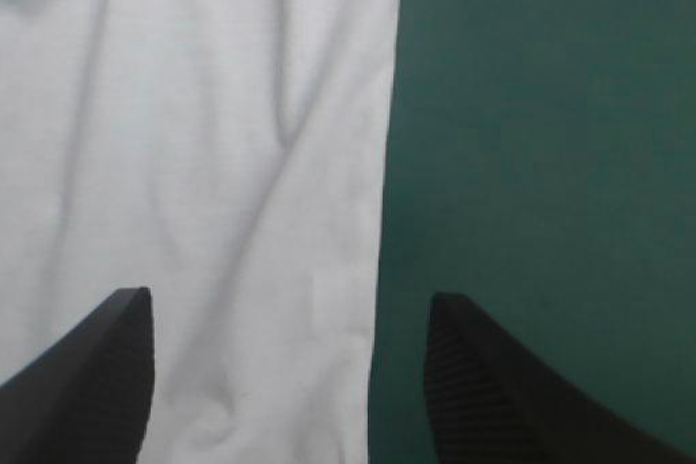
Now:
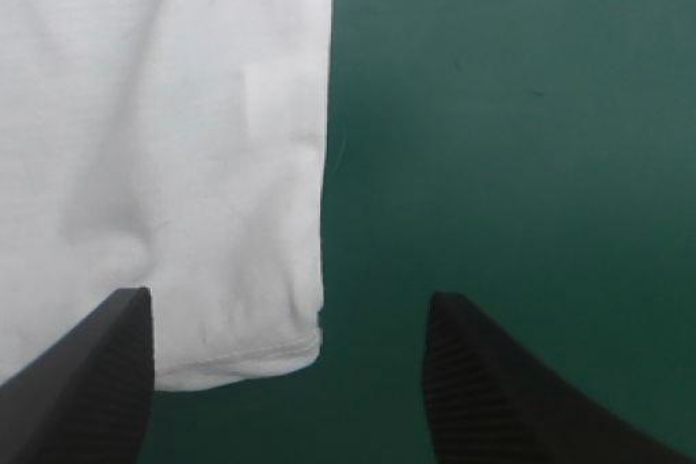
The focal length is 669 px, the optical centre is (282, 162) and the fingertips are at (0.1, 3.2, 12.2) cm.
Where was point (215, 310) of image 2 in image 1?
out of view
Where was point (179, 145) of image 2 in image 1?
[261, 332]
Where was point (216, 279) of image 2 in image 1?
[282, 443]
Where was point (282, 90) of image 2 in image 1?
[341, 292]
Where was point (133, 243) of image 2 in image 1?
[220, 409]
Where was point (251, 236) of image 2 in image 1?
[312, 409]
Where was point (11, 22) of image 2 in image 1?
[147, 234]
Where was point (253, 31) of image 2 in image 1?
[321, 247]
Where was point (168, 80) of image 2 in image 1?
[257, 282]
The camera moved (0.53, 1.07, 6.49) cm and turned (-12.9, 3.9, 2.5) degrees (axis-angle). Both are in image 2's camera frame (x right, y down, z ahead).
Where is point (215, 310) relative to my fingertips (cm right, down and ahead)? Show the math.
Same point in image 1: out of view, so can't triangulate
Estimated depth ≈ 19.9 cm
Right of the camera = (x - centre x) * depth / focal length = (215 - 282) * 19.9 / 669 = -2.0 cm
Down from the camera = (y - centre y) * depth / focal length = (310 - 162) * 19.9 / 669 = 4.4 cm
Offset = (right, down, depth) - fingertips = (-2.0, 4.4, 19.9) - (0.1, 3.2, 12.2) = (-2.1, 1.2, 7.7) cm
Between the fingers? no
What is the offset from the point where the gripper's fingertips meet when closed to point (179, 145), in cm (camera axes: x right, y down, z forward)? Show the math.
Same point in image 1: (261, 332)
Lens distortion: small
With the camera's turn undone = (261, 332) rotated by (12.9, -3.9, -2.5) degrees = (220, 180)
Parallax in x = 220 - 179 = 41 px
Pixels from centre = 220 - 282 = -62 px
Depth = (focal length * move right - pixels from centre * move ahead) / parallax = (669 * 0.53 - (-62) * 6.49) / 41 = (354.57 - (-402.38)) / 41 = 756.95 / 41 = 18.5 cm
Right of the camera = (x - centre x) * depth / focal length = (179 - 282) * 18.5 / 669 = -2.8 cm
Down from the camera = (y - centre y) * depth / focal length = (145 - 162) * 18.5 / 669 = -0.5 cm
Offset = (right, down, depth) - fingertips = (-2.8, -0.5, 18.5) - (0.1, 3.2, 12.2) = (-2.9, -3.7, 6.3) cm
Between the fingers? no
